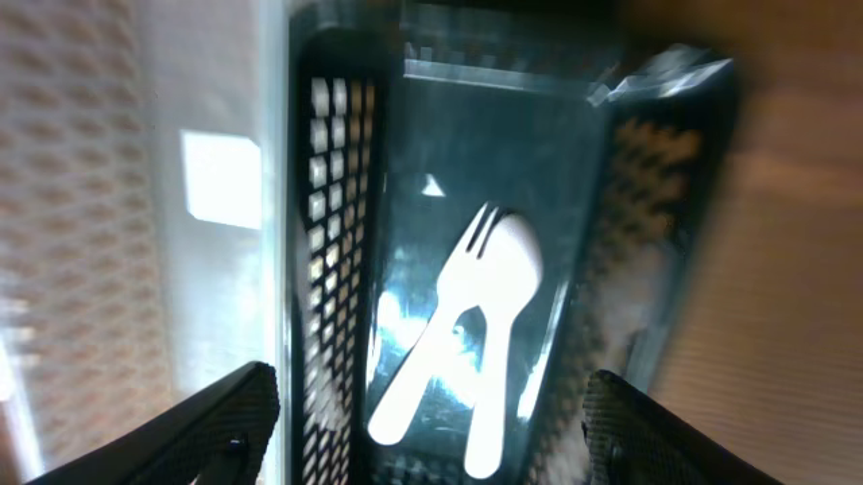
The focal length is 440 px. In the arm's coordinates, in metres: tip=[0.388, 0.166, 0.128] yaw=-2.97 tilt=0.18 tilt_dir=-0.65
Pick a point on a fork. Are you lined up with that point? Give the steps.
Fork: at (460, 280)
Spot straight below the gripper: (462, 234)
Offset right in the image ≈ 0.000 m
Offset up in the image ≈ -0.024 m
Image right, in the arm's axes = (cos(yaw), sin(yaw)) = (cos(-2.97), sin(-2.97)) = (-0.985, -0.171)
Image up, in the arm's axes = (-sin(yaw), cos(yaw)) = (0.171, -0.985)
Move = offset right × image right + offset up × image up = 0.000 × (-0.985, -0.171) + (-0.024) × (0.171, -0.985) = (-0.004, 0.024) m
Goal = tip + move = (0.388, 0.166) + (-0.004, 0.024) = (0.384, 0.190) m
Distance to move = √((-0.004)² + 0.024²) = 0.024 m
Lined up (within 0.02 m)? 0.024 ≥ 0.02, so no
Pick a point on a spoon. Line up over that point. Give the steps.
Spoon: at (510, 255)
Spot straight below the gripper: (462, 234)
Offset right in the image ≈ 0.024 m
Offset up in the image ≈ -0.009 m
Image right, in the arm's axes = (cos(yaw), sin(yaw)) = (cos(-2.97), sin(-2.97)) = (-0.985, -0.171)
Image up, in the arm's axes = (-sin(yaw), cos(yaw)) = (0.171, -0.985)
Move = offset right × image right + offset up × image up = 0.024 × (-0.985, -0.171) + (-0.009) × (0.171, -0.985) = (-0.025, 0.005) m
Goal = tip + move = (0.388, 0.166) + (-0.025, 0.005) = (0.363, 0.171) m
Distance to move = √((-0.025)² + 0.005²) = 0.025 m
Lined up before moving (within 0.02 m)? 0.025 ≥ 0.02, so no
